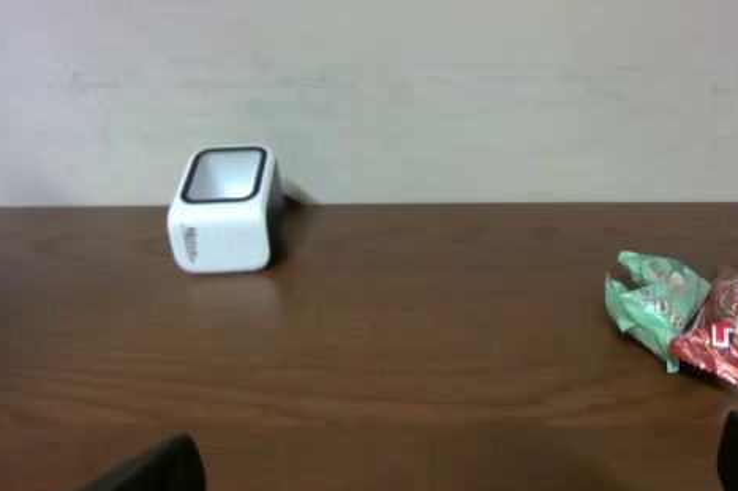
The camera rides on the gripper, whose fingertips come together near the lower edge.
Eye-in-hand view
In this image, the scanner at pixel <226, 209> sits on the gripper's left.
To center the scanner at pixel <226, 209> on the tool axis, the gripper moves 19.6 centimetres left and 5.7 centimetres down.
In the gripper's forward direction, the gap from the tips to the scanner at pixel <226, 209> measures 36.2 centimetres.
